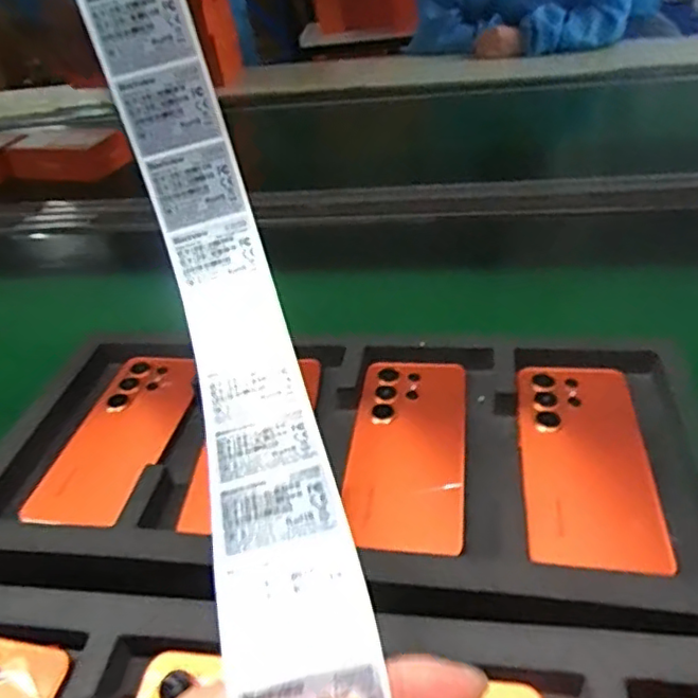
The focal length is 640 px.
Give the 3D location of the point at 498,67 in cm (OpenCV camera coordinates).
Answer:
(32.2, -60.7, 135.3)

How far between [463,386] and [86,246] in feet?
2.644

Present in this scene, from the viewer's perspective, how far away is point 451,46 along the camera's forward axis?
1454 millimetres

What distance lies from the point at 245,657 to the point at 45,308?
1.108 meters

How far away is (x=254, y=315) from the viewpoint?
30.1 centimetres

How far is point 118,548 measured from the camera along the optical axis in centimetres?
38.4

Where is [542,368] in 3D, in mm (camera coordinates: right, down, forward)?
(145, 14, 480)

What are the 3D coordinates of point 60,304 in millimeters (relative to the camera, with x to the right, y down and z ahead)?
(-524, -82, 1159)

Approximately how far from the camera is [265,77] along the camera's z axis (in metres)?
1.568

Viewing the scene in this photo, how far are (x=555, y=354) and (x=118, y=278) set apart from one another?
0.895 m

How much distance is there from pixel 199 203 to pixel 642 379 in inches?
13.48

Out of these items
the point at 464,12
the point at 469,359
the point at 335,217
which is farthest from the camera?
the point at 464,12

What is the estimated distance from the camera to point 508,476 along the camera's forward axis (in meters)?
0.413

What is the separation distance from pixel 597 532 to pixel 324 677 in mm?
241

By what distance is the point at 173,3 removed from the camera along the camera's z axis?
27.4 centimetres

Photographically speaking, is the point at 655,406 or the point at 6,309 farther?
the point at 6,309

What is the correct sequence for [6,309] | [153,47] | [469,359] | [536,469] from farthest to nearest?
[6,309]
[469,359]
[536,469]
[153,47]

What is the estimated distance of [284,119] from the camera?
4.132 feet

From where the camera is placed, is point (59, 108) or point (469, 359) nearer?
point (469, 359)

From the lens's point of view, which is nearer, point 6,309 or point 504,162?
point 6,309

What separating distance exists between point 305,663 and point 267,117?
117.6cm

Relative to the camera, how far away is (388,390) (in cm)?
48.5

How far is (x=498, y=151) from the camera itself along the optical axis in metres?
1.695
